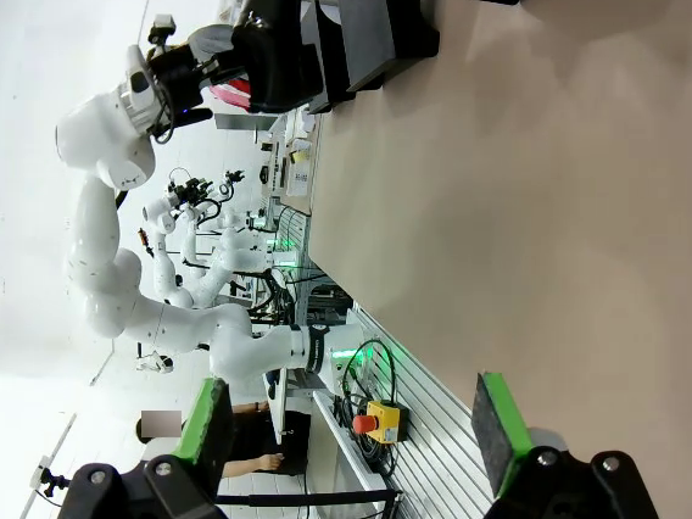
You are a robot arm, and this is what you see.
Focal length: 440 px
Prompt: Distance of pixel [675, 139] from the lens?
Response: That's 21.4 centimeters.

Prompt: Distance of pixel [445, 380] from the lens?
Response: That's 47.1 centimeters.

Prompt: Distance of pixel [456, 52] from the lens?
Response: That's 49.8 centimeters.

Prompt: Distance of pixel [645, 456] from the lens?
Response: That's 21.3 centimeters.

